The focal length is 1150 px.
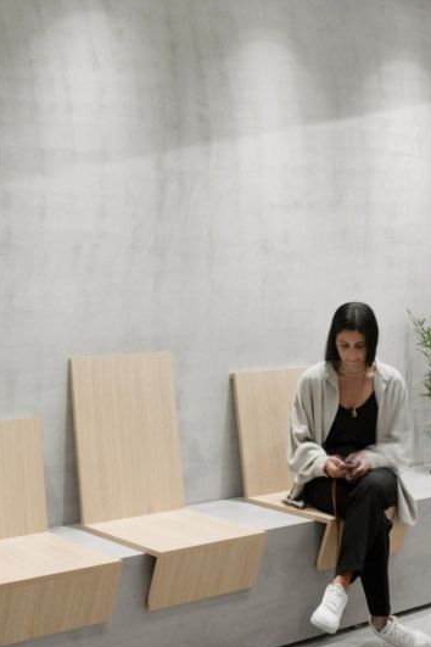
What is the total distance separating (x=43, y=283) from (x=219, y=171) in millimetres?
1071

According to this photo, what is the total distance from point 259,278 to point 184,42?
3.75ft

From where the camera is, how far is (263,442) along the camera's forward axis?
5287 millimetres

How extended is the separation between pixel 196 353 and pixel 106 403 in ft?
1.86

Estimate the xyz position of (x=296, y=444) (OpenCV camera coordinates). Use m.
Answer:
(0.34, 0.51, 4.94)

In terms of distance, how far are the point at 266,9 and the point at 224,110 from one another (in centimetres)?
57

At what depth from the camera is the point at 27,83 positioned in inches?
177

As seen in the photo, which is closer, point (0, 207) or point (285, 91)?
point (0, 207)

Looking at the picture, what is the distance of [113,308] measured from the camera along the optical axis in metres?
4.82

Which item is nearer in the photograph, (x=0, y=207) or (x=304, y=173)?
(x=0, y=207)

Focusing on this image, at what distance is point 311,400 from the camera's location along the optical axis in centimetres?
497

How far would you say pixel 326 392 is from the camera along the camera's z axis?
4.95 metres

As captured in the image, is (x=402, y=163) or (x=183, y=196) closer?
(x=183, y=196)

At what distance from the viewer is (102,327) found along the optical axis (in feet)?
15.7

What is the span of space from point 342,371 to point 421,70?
2042 mm

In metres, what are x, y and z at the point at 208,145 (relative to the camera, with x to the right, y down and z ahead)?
(-0.03, -0.80, 5.14)

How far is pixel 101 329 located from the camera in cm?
478

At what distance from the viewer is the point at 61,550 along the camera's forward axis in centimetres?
411

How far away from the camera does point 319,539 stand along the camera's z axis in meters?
4.76

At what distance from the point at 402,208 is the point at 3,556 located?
9.84 feet

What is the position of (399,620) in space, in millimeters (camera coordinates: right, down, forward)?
(790, 1267, 5023)
